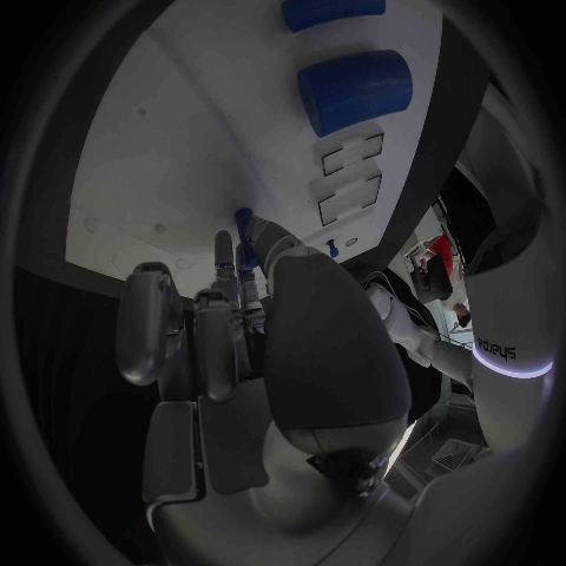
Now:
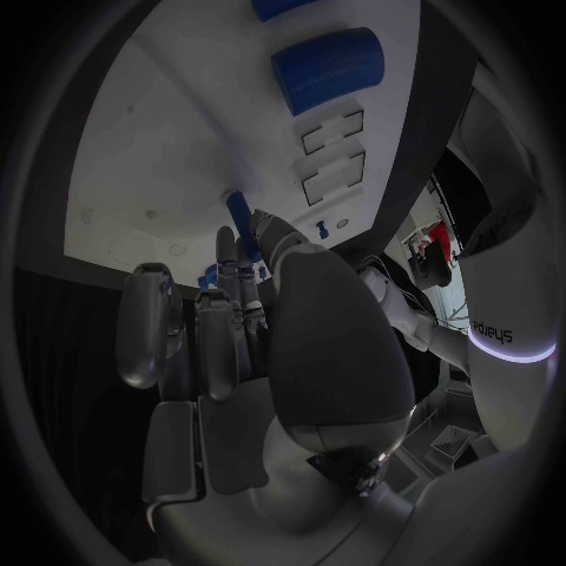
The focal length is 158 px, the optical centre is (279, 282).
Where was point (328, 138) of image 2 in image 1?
[347, 159]
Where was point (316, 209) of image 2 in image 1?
[328, 228]
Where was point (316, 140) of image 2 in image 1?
[335, 161]
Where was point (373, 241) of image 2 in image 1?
[379, 257]
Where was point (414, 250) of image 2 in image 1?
[416, 264]
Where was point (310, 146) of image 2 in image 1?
[329, 167]
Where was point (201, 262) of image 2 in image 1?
[208, 278]
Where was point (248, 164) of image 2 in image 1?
[264, 181]
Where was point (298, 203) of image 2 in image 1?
[311, 221]
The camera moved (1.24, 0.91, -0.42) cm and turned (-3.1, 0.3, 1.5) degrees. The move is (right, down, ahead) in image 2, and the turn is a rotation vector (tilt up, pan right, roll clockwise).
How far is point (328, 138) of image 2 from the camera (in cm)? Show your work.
Same point in image 1: (347, 159)
Lens distortion: too large to triangulate
Depth ≈ 11.0 cm
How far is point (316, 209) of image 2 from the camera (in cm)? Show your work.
Same point in image 1: (328, 228)
Lens distortion: too large to triangulate
Depth ≈ 21.3 cm
